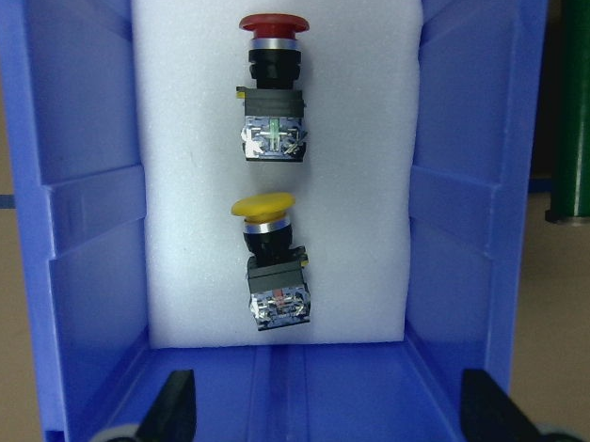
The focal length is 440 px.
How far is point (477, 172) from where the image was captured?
193mm

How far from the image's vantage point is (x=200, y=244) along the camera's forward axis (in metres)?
0.285

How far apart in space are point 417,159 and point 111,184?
178 millimetres

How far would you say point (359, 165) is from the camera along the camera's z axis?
277 millimetres

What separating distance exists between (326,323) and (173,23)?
21.2cm

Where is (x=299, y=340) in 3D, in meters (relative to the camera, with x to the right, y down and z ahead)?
(0.003, 0.082, 0.296)

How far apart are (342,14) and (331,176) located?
9.7 centimetres

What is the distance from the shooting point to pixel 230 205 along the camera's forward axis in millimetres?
281

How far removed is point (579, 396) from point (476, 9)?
0.313 m

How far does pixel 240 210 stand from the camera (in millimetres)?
251

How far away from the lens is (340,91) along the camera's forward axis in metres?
0.269

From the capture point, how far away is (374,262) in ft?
0.948

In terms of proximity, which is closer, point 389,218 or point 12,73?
point 12,73

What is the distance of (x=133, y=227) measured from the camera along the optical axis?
263mm

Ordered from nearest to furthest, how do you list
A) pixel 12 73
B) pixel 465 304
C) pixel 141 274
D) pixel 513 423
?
1. pixel 513 423
2. pixel 12 73
3. pixel 465 304
4. pixel 141 274

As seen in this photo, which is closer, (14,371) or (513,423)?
(513,423)

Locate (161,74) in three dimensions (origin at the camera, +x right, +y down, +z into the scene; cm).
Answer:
(-8.1, -8.8, 26.5)

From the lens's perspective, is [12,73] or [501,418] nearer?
[501,418]

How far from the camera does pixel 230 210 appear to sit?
0.281m

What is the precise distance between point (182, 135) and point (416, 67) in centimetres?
15.0

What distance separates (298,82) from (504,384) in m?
0.196

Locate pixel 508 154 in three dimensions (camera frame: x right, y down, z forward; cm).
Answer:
(8.4, -2.6, 17.1)

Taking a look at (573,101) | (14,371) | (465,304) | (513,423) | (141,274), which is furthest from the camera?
(14,371)
